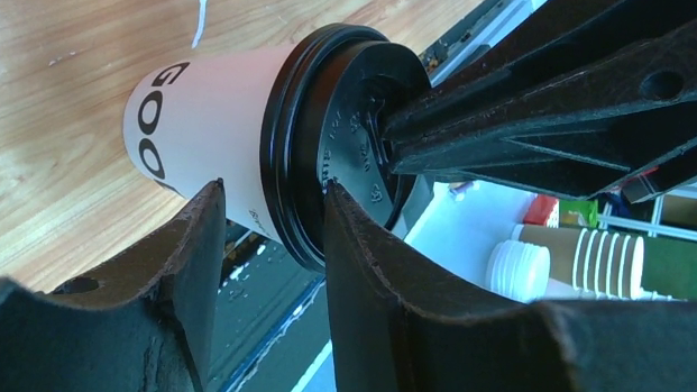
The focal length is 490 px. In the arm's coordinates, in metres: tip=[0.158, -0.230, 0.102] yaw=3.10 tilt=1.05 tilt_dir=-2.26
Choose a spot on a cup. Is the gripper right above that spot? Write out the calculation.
Cup: at (259, 118)
Where the gripper would land: (272, 190)
Error right in the picture ≈ 0.000 m
Error up in the picture ≈ 0.021 m
Picture right, in the arm's axes = (cos(yaw), sin(yaw)) = (cos(3.10), sin(3.10)) = (-0.999, 0.042)
Picture up, in the arm's axes = (-sin(yaw), cos(yaw)) = (-0.042, -0.999)
Move = error right × picture right + error up × picture up = 0.000 × (-0.999, 0.042) + 0.021 × (-0.042, -0.999) = (-0.001, -0.021) m
Goal = tip + move = (0.158, -0.230) + (-0.001, -0.021) = (0.157, -0.251) m
Length of the move = √((-0.001)² + (-0.021)²) = 0.021 m
Lined up (within 0.02 m)? 0.021 ≥ 0.02, so no
